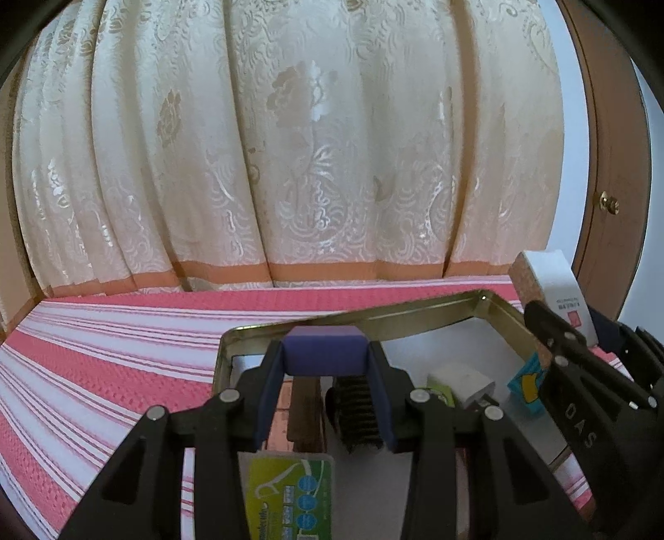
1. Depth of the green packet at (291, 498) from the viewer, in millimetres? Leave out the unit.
91
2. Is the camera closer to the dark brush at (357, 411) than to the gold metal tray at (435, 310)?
yes
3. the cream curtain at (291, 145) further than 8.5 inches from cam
yes
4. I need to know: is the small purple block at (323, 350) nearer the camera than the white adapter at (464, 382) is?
yes
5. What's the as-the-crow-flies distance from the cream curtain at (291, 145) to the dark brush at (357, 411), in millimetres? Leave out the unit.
284
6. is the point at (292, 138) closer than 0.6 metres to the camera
yes
